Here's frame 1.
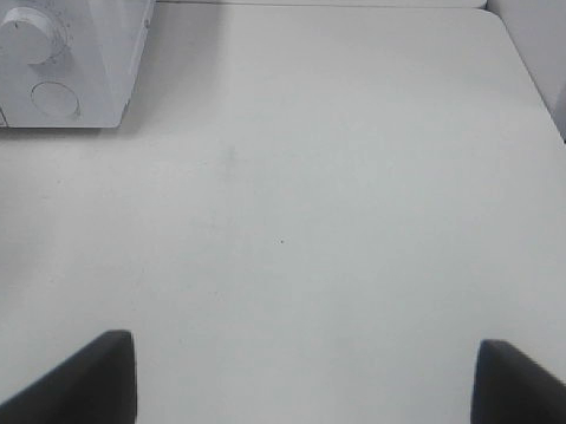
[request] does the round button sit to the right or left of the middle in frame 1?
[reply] Left
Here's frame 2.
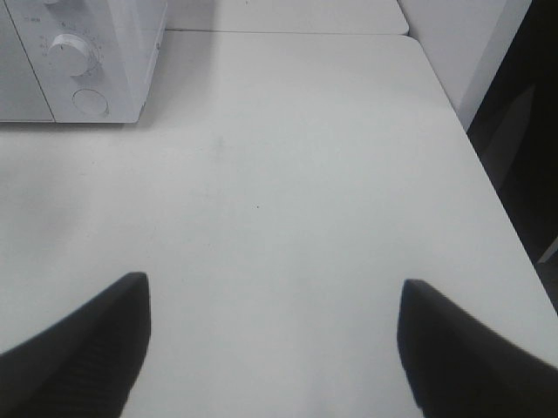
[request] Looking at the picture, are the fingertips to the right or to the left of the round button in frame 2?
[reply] Right
